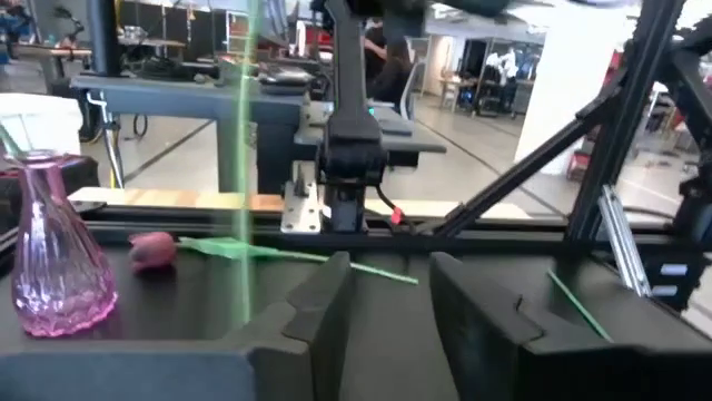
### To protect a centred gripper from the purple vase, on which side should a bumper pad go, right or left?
Left

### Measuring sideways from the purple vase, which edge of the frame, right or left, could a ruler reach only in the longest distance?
Right

